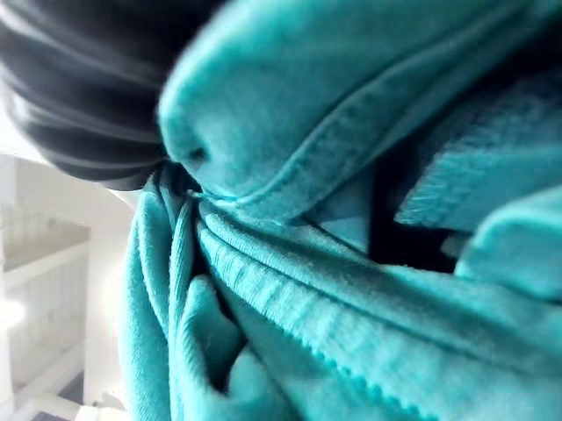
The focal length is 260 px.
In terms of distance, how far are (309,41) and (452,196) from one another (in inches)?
1.42

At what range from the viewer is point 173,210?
84 mm

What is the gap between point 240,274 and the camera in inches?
2.44

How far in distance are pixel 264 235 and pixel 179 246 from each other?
2.4 centimetres

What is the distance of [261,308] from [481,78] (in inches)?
2.24

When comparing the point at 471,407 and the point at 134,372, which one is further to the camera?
the point at 134,372

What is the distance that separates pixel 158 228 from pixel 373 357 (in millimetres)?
66

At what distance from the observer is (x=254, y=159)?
0.05 m

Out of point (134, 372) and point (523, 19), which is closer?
point (523, 19)

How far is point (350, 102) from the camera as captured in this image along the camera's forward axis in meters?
0.04

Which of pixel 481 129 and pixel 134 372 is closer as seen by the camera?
pixel 481 129

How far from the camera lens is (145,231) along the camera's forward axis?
7.9 cm

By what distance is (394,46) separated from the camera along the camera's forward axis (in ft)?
0.12

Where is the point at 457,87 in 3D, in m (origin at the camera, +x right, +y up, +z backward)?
(0.029, 0.021, -0.042)

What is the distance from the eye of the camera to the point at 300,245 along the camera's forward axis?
0.06 meters

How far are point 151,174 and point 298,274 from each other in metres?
0.06

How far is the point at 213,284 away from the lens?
6.6cm

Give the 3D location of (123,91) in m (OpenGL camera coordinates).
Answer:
(-0.029, 0.025, -0.051)

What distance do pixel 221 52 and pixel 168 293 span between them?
59 millimetres

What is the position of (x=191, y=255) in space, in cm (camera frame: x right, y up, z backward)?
(-2.2, -1.0, -7.2)

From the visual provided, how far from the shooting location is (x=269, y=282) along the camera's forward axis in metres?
0.06
